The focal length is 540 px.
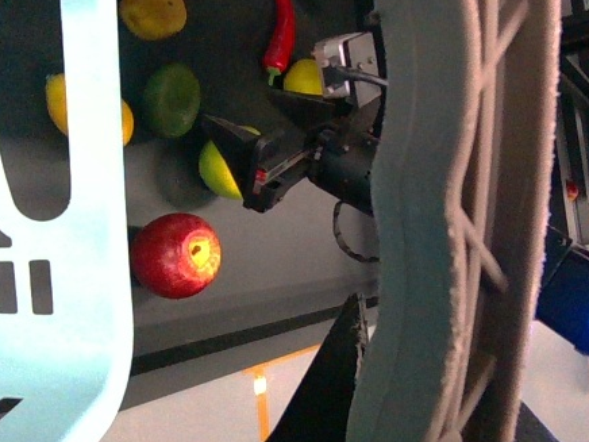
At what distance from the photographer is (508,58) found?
64mm

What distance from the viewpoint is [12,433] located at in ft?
0.696

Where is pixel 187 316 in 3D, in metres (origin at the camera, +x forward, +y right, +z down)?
(0.563, -0.108, 0.097)

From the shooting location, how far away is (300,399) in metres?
0.071

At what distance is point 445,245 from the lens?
61 mm

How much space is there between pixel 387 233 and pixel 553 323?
31.0cm

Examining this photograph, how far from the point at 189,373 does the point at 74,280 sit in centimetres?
33.2

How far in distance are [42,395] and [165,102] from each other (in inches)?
13.76

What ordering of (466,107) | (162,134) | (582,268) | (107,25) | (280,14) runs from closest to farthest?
(466,107) → (107,25) → (582,268) → (162,134) → (280,14)

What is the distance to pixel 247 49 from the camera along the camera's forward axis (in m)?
0.674

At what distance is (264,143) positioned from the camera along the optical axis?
0.402 m

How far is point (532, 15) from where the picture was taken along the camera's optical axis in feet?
0.205

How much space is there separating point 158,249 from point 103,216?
0.254m

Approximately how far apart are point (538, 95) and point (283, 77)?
68.8 cm

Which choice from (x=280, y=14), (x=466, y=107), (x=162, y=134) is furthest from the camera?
(x=280, y=14)

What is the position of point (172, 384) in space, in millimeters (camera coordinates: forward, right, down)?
(533, -116, 156)

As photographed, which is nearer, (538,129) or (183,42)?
(538,129)

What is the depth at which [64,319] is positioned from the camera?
9.60 inches

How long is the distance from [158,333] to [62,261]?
11.97 inches

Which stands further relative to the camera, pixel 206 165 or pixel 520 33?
pixel 206 165

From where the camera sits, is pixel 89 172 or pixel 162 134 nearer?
pixel 89 172

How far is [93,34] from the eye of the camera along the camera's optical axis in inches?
8.82

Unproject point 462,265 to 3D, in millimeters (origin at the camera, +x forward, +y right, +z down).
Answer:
(61, 19, 5)
